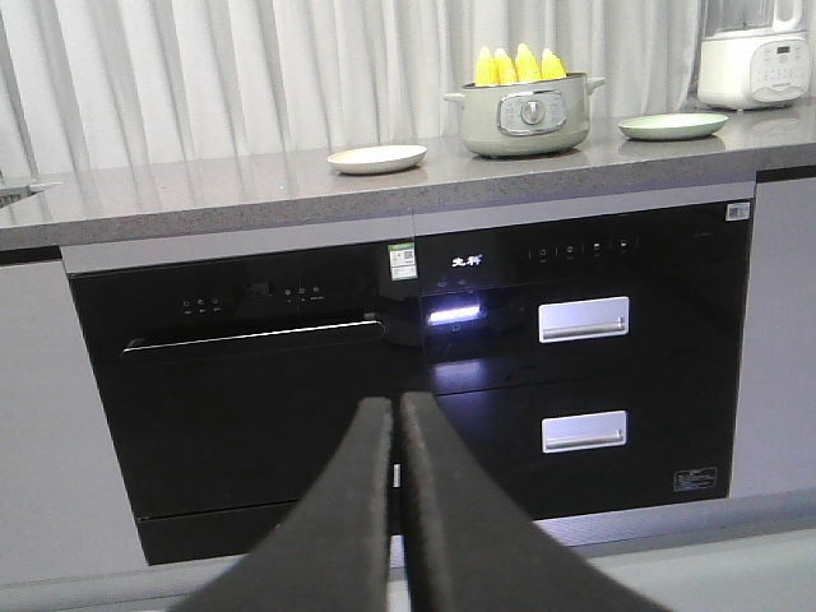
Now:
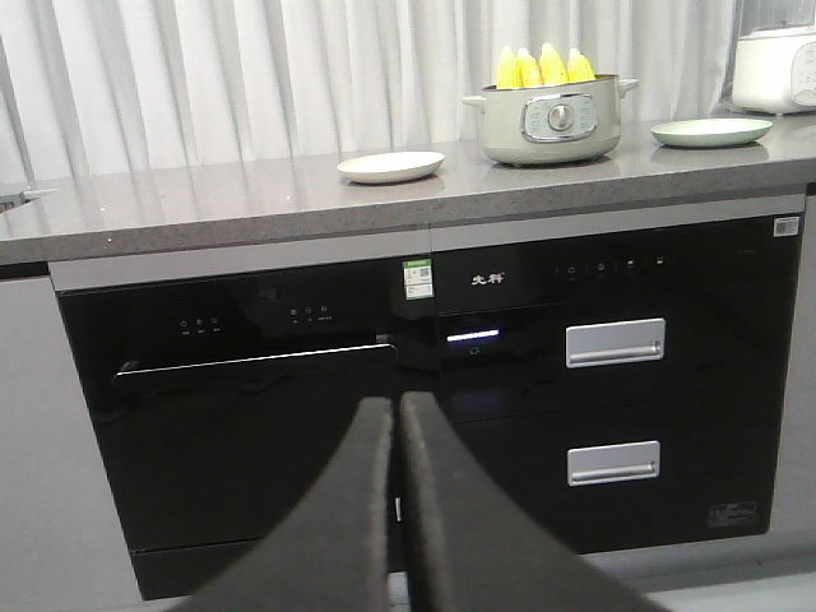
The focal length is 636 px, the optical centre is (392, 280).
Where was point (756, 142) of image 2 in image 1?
[713, 134]
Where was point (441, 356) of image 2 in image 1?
[425, 333]
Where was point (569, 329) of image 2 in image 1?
[541, 307]
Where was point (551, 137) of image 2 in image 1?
[524, 130]
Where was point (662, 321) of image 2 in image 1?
[626, 300]
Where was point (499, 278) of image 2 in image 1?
[477, 260]
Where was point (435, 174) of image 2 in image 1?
[418, 165]
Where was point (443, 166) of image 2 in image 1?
[425, 158]
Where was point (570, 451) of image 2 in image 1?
[544, 421]
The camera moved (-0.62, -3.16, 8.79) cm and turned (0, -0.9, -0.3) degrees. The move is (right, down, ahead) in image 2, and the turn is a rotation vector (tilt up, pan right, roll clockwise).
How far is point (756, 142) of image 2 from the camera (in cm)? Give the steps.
Match in image 1: (713, 134)
Lens distortion: small
With the camera's turn undone = (713, 134) rotated by (0, 0.9, 0.3) degrees = (726, 135)
Shift in x = 726 - 756 = -30 px
Pixels from centre = 726 - 392 = 334 px
Depth = (focal length · move right - pixels from centre · move ahead) / shift = (636 · (-0.62) - 334 · 8.79) / (-30) = (-394.32 - 2935.86) / (-30) = -3330.18 / (-30) = 111.0 cm
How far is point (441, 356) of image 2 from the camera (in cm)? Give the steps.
Match in image 1: (425, 333)
Lens distortion: small
With the camera's turn undone = (425, 333) rotated by (0, 0.9, 0.3) degrees = (435, 333)
Shift in y = 333 - 356 = -23 px
Pixels from centre = 333 - 280 = 53 px
Depth = (focal length · move down - pixels from centre · move ahead) / shift = (636 · (-3.16) - 53 · 8.79) / (-23) = (-2009.76 - 465.87) / (-23) = -2475.63 / (-23) = 107.6 cm
